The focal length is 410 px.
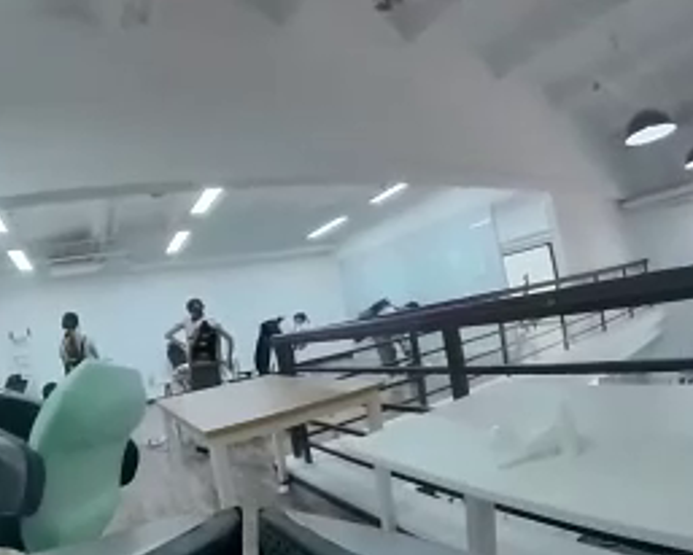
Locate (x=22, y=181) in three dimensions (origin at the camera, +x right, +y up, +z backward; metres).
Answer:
(-2.153, 0.712, -2.198)

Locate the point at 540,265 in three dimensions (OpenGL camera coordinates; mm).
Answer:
(3082, 218, -6423)

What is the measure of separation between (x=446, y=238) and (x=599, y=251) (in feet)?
9.349

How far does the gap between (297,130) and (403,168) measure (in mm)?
1216

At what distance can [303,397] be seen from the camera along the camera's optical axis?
1.864m

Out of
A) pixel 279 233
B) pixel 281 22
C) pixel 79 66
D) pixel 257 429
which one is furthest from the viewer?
pixel 279 233

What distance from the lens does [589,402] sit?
100.2 cm

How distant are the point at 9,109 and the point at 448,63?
4560mm

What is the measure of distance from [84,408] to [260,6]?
3.939 m

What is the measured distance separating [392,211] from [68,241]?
4811mm

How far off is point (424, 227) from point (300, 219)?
6.397 feet

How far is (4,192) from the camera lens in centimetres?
212.1

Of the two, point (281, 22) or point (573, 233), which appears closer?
point (281, 22)

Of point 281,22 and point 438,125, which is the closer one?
point 281,22

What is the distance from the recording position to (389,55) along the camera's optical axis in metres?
4.174

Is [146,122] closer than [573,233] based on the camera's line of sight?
Yes

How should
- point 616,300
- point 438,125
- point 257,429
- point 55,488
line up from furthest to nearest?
point 438,125 > point 257,429 > point 616,300 > point 55,488

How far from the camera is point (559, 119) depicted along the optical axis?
6074 mm

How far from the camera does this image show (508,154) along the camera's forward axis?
17.185ft

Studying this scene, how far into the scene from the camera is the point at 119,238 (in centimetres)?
515.6

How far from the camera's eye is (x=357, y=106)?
3.888m

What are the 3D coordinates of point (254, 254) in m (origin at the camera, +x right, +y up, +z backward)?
(-1.349, 0.356, -5.954)

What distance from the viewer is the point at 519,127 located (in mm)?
5424
